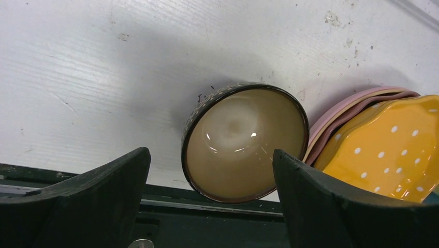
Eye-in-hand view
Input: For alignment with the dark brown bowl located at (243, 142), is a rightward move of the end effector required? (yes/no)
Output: Yes.
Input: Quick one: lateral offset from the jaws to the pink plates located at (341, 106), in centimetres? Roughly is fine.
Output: 13 to the right
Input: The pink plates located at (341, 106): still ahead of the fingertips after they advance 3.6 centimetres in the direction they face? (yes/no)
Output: Yes.
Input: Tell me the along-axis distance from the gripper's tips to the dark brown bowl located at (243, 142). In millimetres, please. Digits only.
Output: 61
